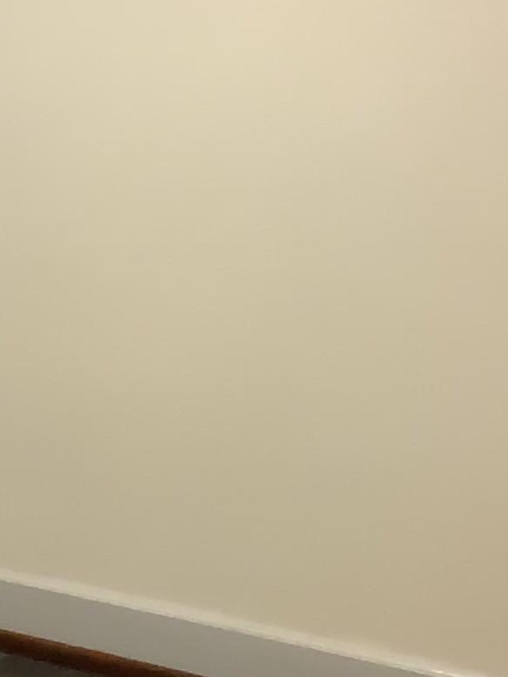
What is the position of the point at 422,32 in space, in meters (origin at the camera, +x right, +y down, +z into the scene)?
(0.34, -0.62, 2.86)

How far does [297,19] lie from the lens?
2.97m

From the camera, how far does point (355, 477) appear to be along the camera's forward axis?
123 inches

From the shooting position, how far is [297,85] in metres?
3.00

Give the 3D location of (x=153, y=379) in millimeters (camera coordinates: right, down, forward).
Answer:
(-240, 97, 3306)

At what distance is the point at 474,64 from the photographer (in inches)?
111

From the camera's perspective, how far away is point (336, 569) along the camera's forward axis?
3.18m

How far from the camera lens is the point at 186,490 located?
3323 mm

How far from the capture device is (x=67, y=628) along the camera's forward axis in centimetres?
354

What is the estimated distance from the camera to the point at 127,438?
337 centimetres

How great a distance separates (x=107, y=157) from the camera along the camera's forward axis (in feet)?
10.7
